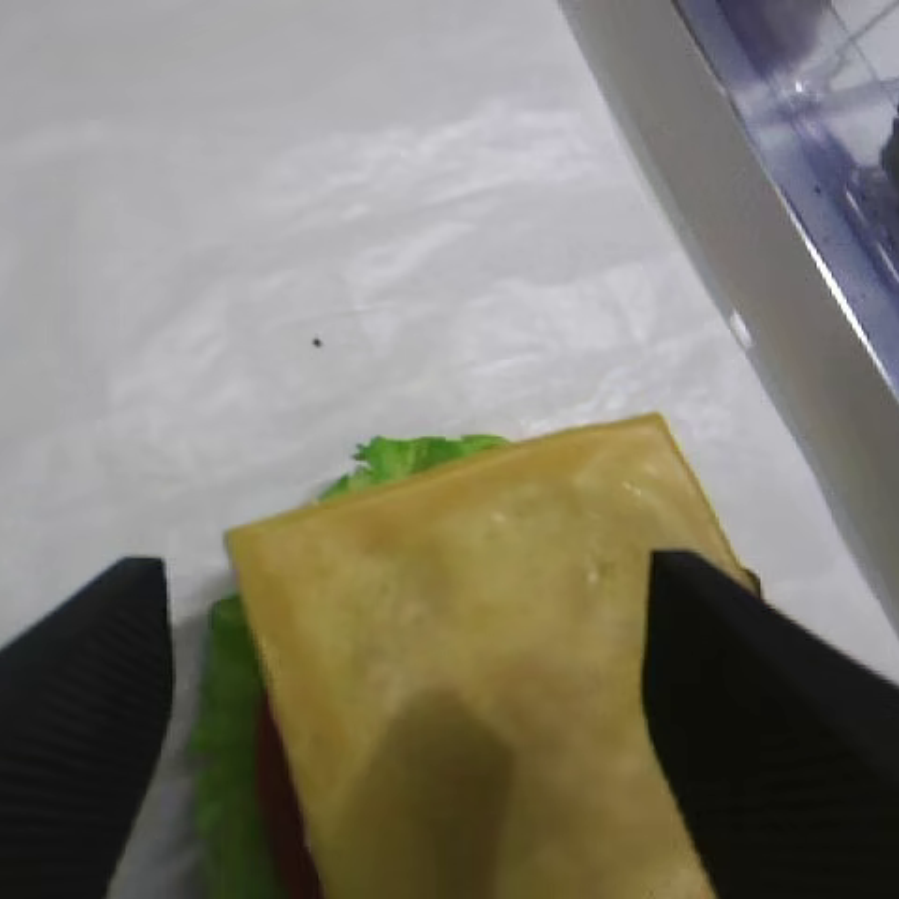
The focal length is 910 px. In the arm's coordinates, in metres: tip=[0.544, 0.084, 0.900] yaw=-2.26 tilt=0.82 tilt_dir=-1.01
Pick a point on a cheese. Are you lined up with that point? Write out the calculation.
Cheese: at (448, 618)
Where the gripper would land if lowered straight down: (358, 644)
Gap right in the image: about 0.015 m
Gap up in the image: about 0.005 m
Image right, in the arm's axes = (cos(yaw), sin(yaw)) = (cos(-2.26), sin(-2.26)) = (-0.636, -0.772)
Image up, in the arm's axes = (-sin(yaw), cos(yaw)) = (0.772, -0.636)
Move = gap right * image right + gap up * image up = 0.015 * (-0.636, -0.772) + 0.005 * (0.772, -0.636) = (-0.006, -0.015) m
New position = tip + move = (0.544, 0.084) + (-0.006, -0.015) = (0.538, 0.069) m
Length of the move = sqrt((-0.006)^2 + (-0.015)^2) = 0.016 m
Lined up (within 0.02 m)? 0.016 < 0.02, so yes
